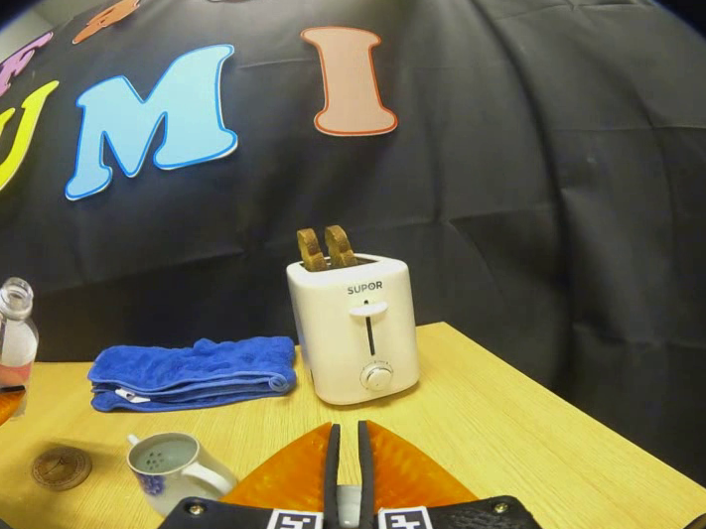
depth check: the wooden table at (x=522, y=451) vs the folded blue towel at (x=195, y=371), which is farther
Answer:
The folded blue towel is the farther one.
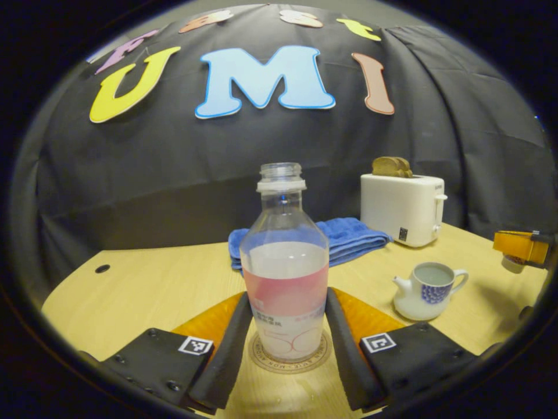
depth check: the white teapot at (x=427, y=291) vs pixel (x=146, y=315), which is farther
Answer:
Pixel (x=146, y=315) is the farther one.
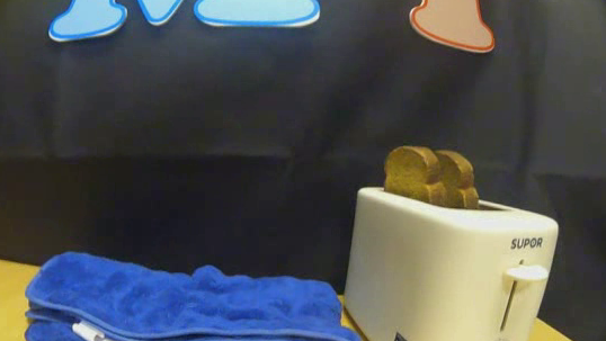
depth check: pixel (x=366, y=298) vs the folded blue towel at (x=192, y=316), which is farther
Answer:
Pixel (x=366, y=298) is the farther one.
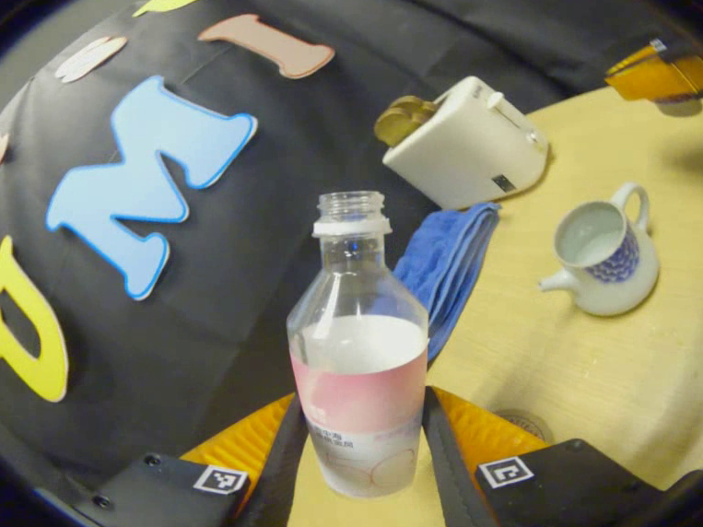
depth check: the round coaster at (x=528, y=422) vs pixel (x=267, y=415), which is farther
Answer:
The round coaster at (x=528, y=422) is the farther one.
